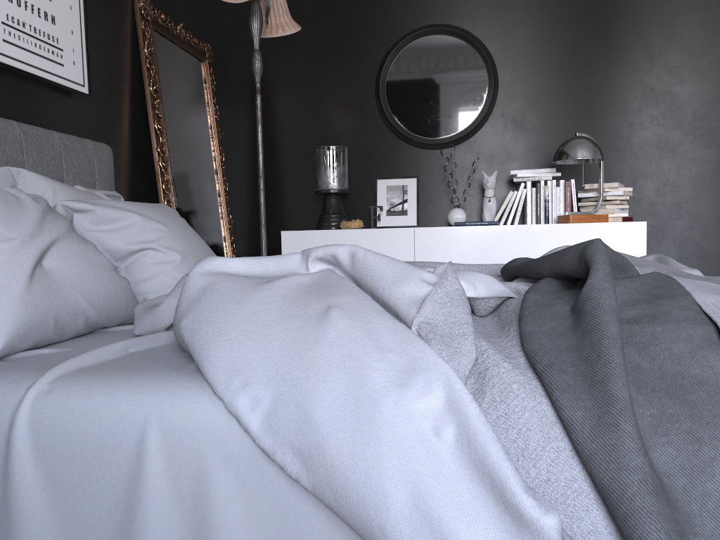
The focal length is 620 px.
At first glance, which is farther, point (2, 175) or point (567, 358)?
point (2, 175)

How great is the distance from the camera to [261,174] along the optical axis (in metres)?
3.49

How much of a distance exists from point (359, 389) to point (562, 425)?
316mm

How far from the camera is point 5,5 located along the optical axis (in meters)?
2.40

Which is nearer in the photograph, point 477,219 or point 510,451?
point 510,451

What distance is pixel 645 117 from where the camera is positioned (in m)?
4.51

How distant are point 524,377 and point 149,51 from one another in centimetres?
321

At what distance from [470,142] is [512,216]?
73 centimetres

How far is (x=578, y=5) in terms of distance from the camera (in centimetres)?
452

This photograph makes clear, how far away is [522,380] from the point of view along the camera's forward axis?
39.5 inches

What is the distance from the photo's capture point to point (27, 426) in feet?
3.75

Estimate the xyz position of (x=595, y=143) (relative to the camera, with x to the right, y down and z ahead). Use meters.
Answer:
(1.51, -0.89, 4.00)

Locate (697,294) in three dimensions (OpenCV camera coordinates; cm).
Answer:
(62, 2, 114)

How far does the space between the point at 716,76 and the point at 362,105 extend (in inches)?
100

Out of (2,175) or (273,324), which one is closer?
(273,324)

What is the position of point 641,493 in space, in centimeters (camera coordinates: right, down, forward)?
(36, 27, 80)

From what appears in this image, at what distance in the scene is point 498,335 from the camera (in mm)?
1210

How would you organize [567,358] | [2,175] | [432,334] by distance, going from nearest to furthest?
1. [567,358]
2. [432,334]
3. [2,175]

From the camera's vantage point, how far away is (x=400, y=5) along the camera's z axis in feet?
15.5

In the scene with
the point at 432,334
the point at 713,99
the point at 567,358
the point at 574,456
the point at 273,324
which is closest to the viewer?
the point at 574,456

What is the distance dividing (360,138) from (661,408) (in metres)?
4.18

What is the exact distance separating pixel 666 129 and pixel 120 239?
3.96 metres

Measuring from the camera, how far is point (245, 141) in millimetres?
5003
